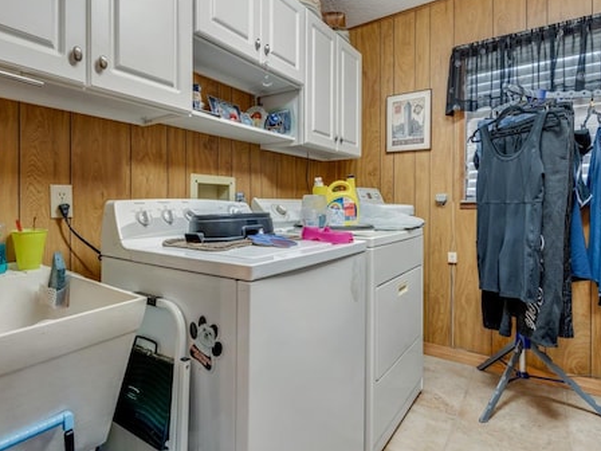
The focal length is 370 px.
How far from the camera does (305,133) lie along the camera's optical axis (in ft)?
7.02

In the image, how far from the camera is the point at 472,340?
8.72 feet

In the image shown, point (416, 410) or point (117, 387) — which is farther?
point (416, 410)

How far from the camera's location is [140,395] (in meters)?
1.17

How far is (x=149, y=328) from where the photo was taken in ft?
3.90

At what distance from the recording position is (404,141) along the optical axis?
285 centimetres

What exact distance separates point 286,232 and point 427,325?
1561mm

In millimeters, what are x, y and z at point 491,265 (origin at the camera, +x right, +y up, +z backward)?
(1022, -209, -2029)

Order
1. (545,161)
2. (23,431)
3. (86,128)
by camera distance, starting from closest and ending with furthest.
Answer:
(23,431)
(86,128)
(545,161)

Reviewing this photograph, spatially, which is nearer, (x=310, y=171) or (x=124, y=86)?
(x=124, y=86)

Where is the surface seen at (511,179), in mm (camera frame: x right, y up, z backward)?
(1099, 246, -1960)

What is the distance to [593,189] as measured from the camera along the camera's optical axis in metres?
2.06

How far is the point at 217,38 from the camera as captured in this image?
1.48 metres

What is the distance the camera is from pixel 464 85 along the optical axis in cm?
258

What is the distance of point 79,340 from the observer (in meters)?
0.83

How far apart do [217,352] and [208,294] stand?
6.2 inches

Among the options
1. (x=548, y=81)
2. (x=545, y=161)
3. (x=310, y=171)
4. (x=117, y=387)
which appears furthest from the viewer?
(x=310, y=171)

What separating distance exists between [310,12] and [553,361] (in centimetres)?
255

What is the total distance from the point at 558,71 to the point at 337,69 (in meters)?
1.35

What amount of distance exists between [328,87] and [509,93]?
108cm

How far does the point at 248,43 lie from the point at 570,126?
1606mm

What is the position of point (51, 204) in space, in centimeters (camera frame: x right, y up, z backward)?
(-94, 8, -133)

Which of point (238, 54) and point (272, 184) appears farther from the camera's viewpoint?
point (272, 184)
